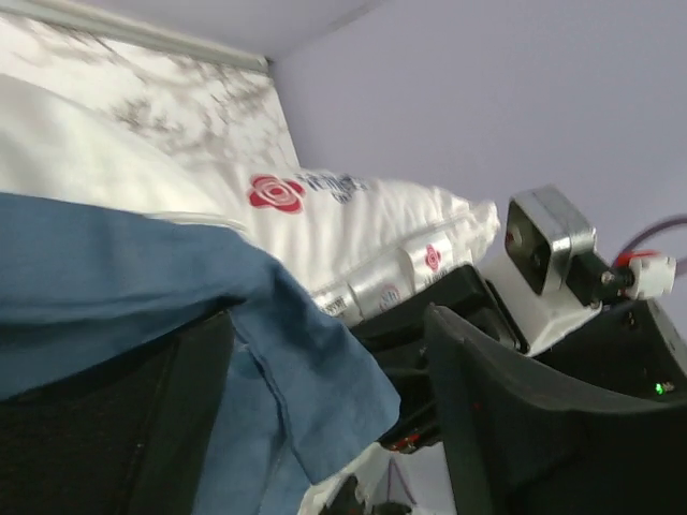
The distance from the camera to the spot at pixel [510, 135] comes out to 27.0 inches.
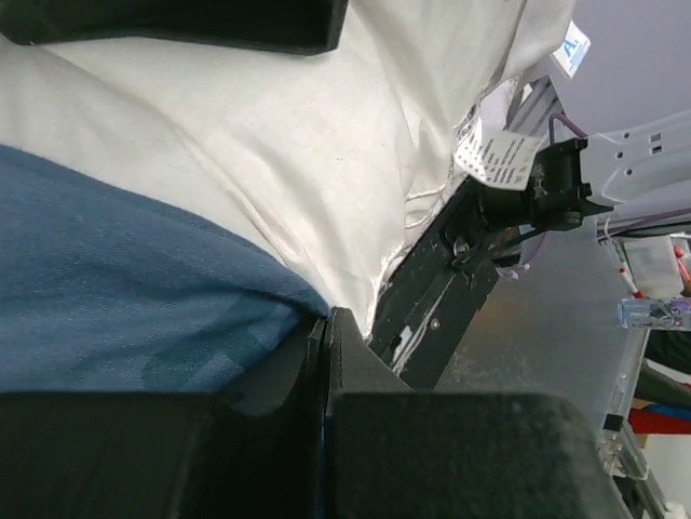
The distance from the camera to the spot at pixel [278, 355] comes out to 3.9 inches.
